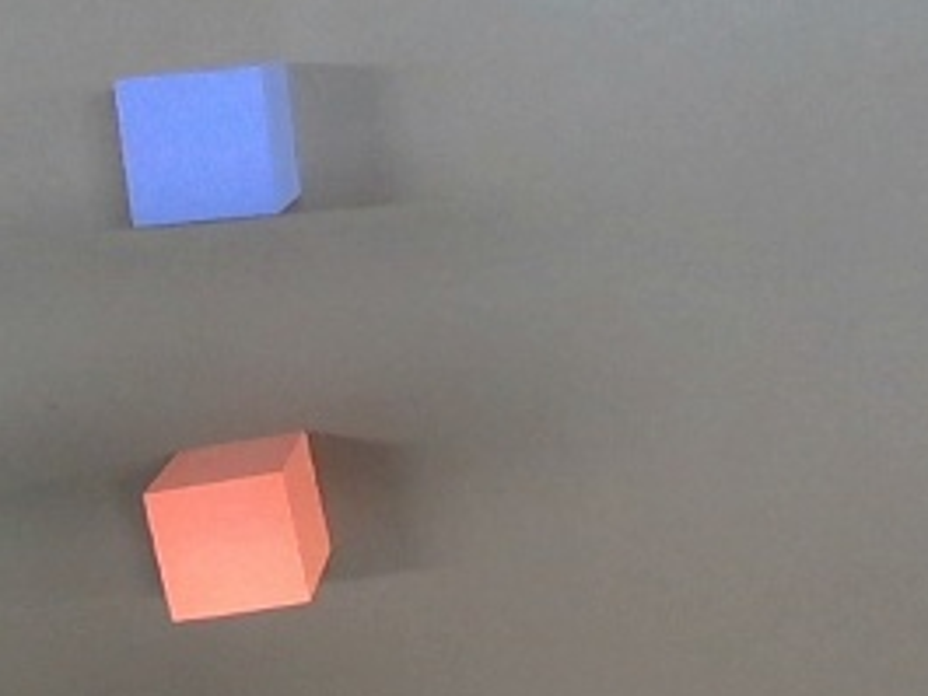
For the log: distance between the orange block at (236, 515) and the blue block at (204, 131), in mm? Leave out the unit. 164
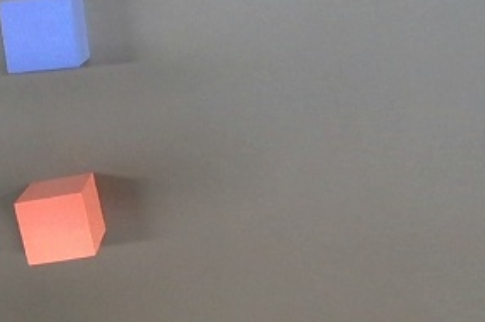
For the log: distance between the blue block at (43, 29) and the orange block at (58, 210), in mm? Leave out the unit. 159
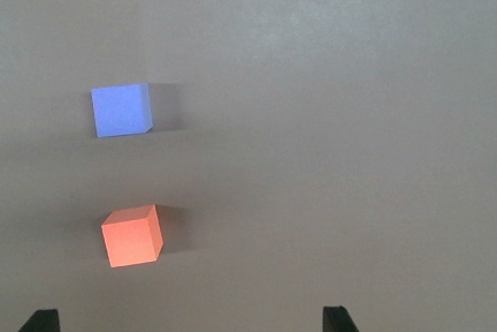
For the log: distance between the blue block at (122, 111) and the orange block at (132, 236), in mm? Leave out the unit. 163
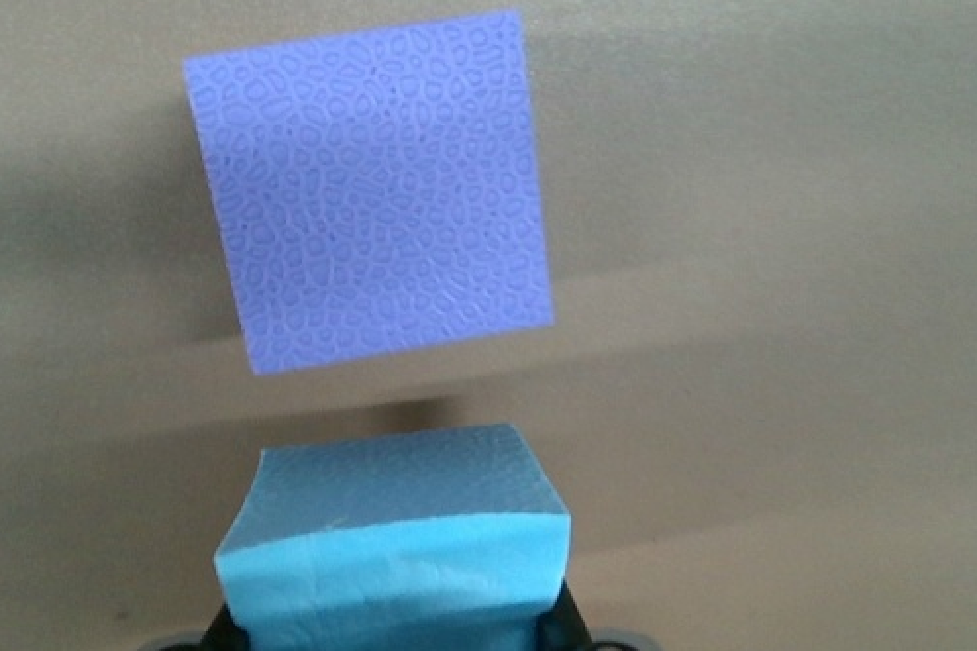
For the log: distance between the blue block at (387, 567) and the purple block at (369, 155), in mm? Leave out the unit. 70
